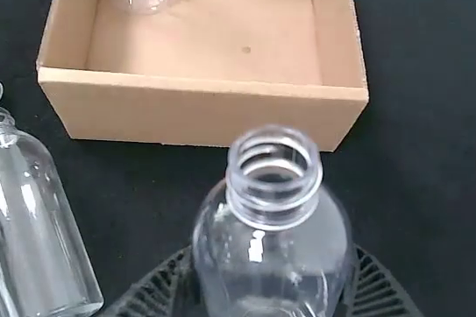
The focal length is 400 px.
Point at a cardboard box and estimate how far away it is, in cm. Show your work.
Pixel: (197, 102)
Opposite edges: (37, 70), (365, 70)
Span in pixels = 365 - 37 = 328 px
Physical span ≈ 15.2 cm
Depth = focal length × physical span / span in pixels = 400 × 15.2 / 328 = 18.5 cm
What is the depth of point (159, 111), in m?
0.195
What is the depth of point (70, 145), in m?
0.221
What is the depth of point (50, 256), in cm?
17.1
